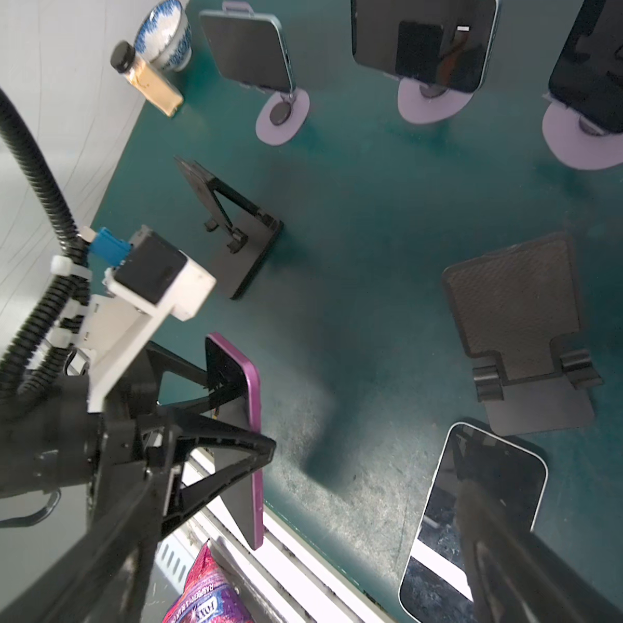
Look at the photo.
(1) In the camera's view, would moving the gripper a little to the left bring it sideways nearer to the purple-edged phone at (233, 370)?
Solution: Yes.
(2) Turning the picture 90 degrees anticlockwise into portrait, which half would hold the candy bag at (209, 602), the bottom or top?
Solution: Bottom.
